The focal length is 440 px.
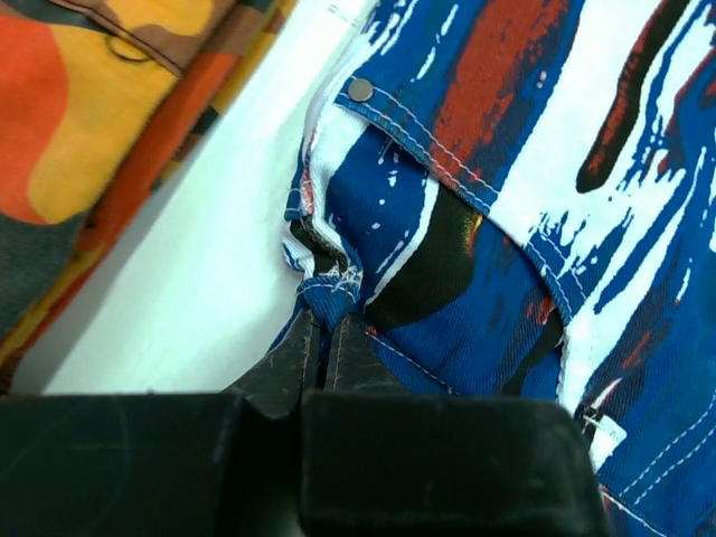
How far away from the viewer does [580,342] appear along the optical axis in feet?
0.51

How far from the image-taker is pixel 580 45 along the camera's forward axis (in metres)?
0.16

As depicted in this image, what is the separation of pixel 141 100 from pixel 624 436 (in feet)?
0.64

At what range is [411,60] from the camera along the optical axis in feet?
0.49

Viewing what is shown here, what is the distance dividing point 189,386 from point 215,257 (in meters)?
0.05

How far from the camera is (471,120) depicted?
153 mm

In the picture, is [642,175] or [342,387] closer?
[342,387]

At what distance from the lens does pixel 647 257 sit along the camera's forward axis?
16.2 cm

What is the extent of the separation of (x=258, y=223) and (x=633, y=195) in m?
0.14

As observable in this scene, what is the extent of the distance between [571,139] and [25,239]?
0.584ft

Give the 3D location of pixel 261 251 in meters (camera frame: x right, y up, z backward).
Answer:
(-0.032, 0.008, -0.159)

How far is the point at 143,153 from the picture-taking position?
133 millimetres

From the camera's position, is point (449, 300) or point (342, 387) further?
point (449, 300)

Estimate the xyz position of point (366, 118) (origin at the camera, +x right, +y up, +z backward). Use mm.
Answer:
(6, 52, -147)

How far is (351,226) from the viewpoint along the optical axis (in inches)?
5.89

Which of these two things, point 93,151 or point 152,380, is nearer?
point 93,151

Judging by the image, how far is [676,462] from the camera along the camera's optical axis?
0.16 m

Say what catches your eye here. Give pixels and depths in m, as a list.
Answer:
- metal rivet [360, 88]: 0.146 m
